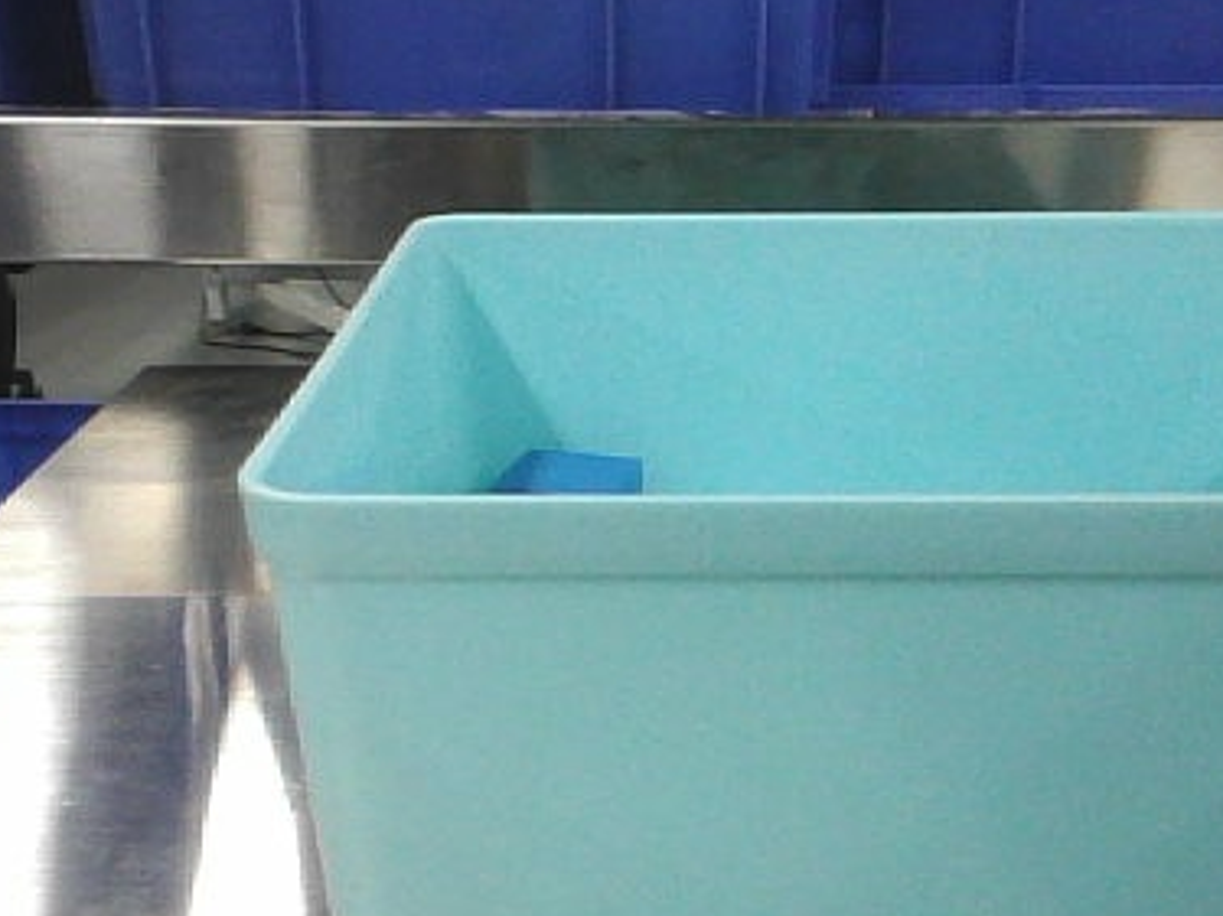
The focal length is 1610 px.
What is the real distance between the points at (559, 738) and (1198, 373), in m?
0.290
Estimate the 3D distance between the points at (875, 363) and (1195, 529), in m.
0.235
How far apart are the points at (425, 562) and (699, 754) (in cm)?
5.9
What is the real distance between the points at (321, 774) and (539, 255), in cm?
23.8
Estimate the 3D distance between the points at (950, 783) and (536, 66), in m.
0.527
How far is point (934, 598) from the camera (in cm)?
26.3
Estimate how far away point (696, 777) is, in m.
0.281
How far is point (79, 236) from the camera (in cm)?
65.9
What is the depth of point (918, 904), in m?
0.290
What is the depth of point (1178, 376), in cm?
48.2
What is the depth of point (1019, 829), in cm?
28.3
